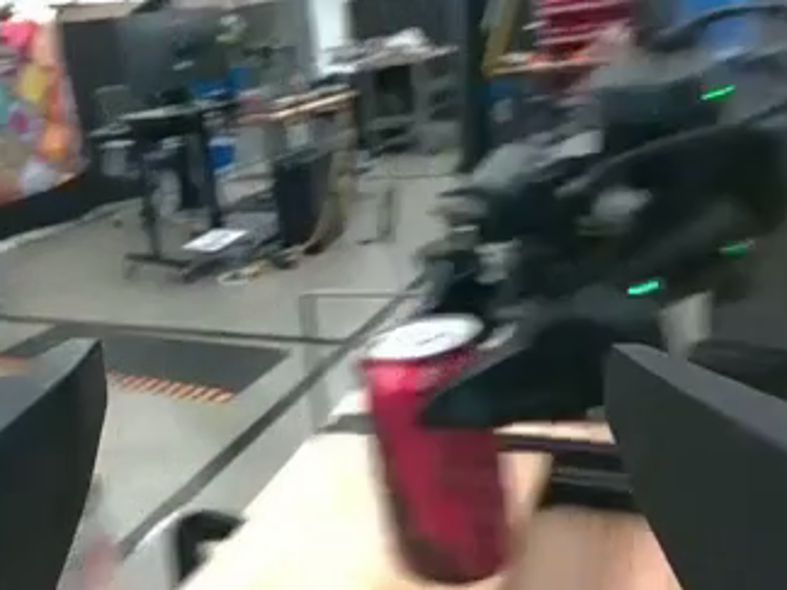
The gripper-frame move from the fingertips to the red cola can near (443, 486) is 6.4 cm right, 18.5 cm down and 21.7 cm forward.
